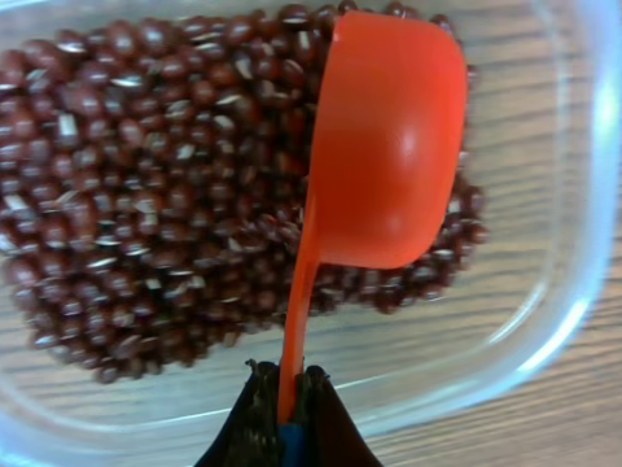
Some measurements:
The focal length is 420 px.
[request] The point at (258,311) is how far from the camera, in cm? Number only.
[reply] 12.6
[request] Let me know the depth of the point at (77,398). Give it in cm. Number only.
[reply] 17.1
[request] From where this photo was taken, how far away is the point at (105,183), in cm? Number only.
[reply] 10.5
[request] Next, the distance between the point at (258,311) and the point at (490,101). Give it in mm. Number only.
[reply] 120
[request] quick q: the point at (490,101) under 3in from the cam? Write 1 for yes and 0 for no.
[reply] 0
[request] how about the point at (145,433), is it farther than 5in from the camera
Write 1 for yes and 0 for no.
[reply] 1
